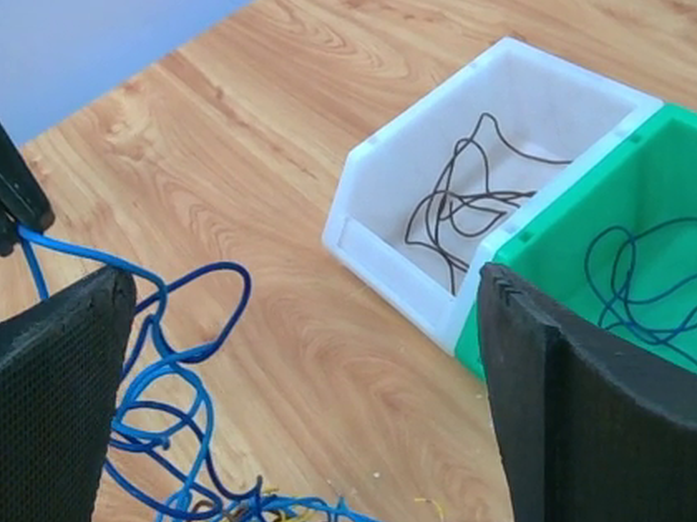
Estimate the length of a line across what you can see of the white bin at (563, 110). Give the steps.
Actual size ~ 18.6 cm
Edge pixels: (372, 286), (564, 59)
Size in the image = sqrt((564 - 372)**2 + (286 - 59)**2) = 297 px
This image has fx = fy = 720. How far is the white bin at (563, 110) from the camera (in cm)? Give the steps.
Depth = focal length * actual size / size in the image = 720 * 18.6 / 297 = 45.1 cm
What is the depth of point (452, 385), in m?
0.403
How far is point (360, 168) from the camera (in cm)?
43.8
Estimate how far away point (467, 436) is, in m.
0.380
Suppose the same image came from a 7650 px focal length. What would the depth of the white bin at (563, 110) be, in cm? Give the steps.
Depth = focal length * actual size / size in the image = 7650 * 18.6 / 297 = 479.1 cm
